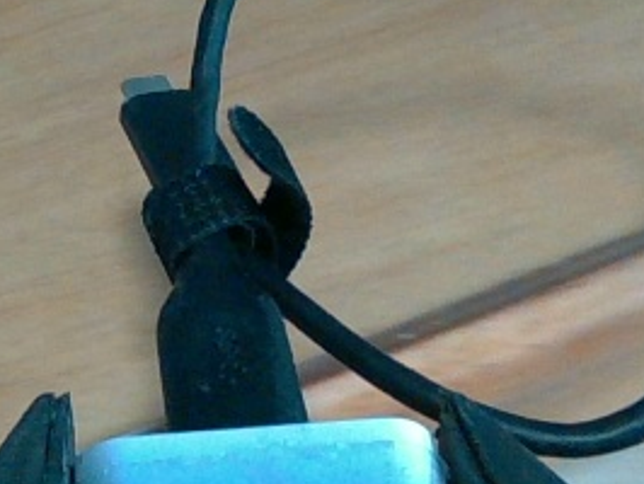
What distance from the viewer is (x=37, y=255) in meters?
0.197

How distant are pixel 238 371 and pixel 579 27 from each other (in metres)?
0.167

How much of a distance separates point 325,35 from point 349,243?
72mm

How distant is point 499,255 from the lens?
7.79 inches

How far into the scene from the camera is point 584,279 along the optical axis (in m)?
0.196

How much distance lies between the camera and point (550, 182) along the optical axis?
21.1cm

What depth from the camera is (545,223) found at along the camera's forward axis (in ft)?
0.667

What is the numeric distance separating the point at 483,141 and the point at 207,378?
129 millimetres

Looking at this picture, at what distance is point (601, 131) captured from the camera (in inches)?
8.67

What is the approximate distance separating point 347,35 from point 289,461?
6.94 inches

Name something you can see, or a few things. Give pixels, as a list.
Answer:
- thin black cable (211, 56)

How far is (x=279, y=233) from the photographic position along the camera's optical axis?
13.1 centimetres

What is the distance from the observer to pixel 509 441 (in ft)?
0.310

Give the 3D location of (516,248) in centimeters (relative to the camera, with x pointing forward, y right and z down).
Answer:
(19.9, 3.7, 0.1)

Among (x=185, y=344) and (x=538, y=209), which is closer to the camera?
(x=185, y=344)

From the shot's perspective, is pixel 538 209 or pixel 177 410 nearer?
pixel 177 410

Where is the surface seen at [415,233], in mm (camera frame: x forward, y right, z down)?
(202, 18, -2)

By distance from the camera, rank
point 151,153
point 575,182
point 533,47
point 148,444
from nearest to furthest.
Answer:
point 148,444, point 151,153, point 575,182, point 533,47
